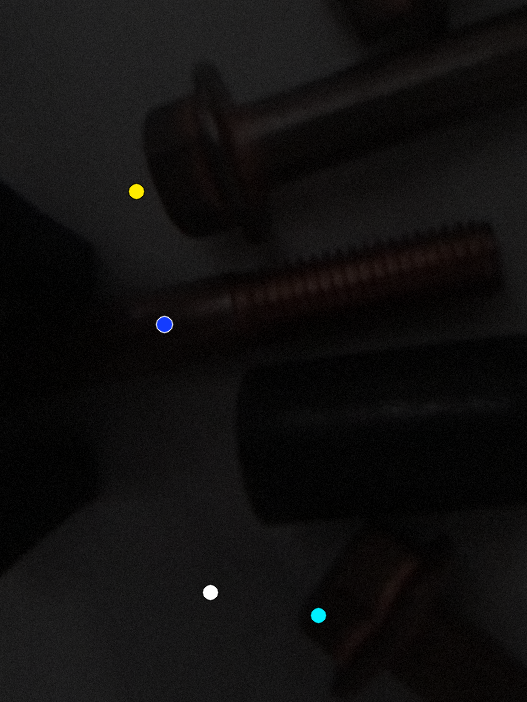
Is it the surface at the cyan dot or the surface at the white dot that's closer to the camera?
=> the surface at the cyan dot
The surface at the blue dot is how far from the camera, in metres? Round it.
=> About 0.10 meters from the camera.
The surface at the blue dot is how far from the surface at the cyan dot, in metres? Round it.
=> It comes to 0.04 meters.
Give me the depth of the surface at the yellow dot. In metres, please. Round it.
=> Estimated at 0.12 meters.
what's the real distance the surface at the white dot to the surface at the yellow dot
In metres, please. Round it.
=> Roughly 0.05 meters.
